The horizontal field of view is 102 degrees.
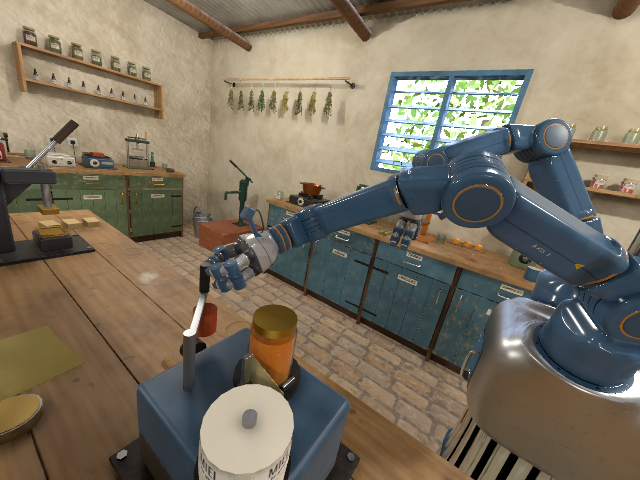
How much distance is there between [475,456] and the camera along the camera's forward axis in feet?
2.244

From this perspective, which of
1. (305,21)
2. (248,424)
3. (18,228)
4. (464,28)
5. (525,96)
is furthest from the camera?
(305,21)

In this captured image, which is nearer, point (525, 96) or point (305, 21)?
point (525, 96)

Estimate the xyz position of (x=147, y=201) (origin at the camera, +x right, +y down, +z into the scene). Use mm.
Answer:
(-2080, -464, 3145)

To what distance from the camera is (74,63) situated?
274.5 centimetres

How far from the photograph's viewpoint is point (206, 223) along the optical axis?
11.391ft

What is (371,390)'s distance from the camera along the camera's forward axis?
172.6cm

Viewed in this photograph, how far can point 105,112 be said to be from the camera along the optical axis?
306.5 cm

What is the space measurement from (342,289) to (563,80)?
2249 millimetres

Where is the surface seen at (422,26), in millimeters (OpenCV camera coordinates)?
(887, -1847, 2256)

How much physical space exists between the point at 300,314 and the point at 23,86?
129.80 inches

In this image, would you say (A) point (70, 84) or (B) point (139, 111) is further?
(B) point (139, 111)

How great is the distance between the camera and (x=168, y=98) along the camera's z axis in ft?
11.630

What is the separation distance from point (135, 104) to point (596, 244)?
13.442ft

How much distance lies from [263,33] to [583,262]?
398.2 centimetres

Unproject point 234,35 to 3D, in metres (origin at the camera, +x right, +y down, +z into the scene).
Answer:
(-1.032, -2.468, 3.148)

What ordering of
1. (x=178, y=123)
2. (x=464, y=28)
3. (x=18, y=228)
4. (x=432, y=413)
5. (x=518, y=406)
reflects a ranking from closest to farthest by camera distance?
(x=518, y=406) → (x=18, y=228) → (x=432, y=413) → (x=464, y=28) → (x=178, y=123)

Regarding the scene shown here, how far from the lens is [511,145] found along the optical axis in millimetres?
688

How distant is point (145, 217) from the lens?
3.182 metres

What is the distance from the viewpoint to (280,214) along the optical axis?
270.5 centimetres

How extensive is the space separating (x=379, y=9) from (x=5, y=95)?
3526mm

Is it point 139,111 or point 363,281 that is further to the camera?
point 139,111

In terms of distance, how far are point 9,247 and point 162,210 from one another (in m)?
2.598
